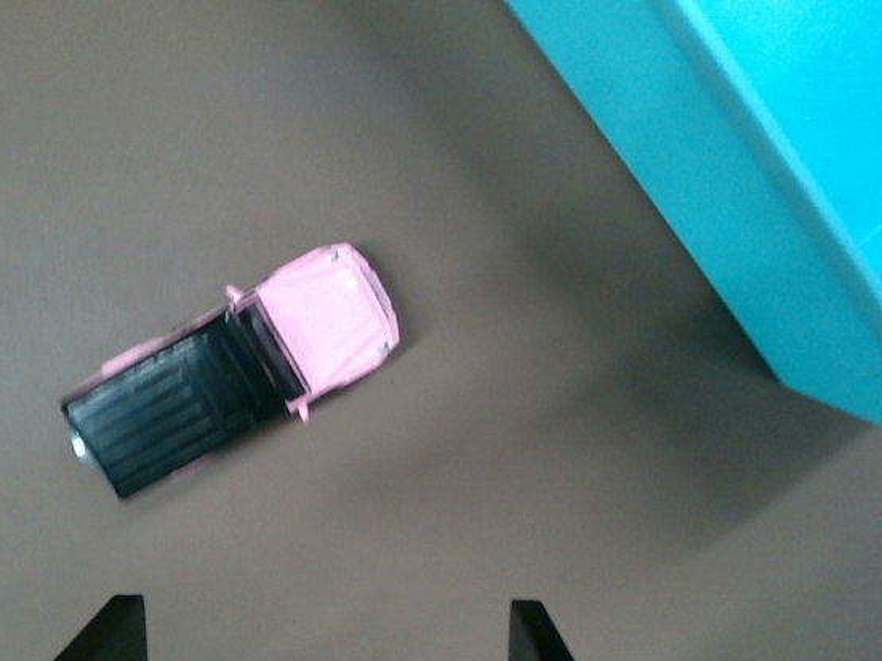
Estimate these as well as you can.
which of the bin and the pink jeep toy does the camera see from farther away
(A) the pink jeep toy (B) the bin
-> (A) the pink jeep toy
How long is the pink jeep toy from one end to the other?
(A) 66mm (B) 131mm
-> (B) 131mm
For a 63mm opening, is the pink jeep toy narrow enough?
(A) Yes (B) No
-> (A) Yes
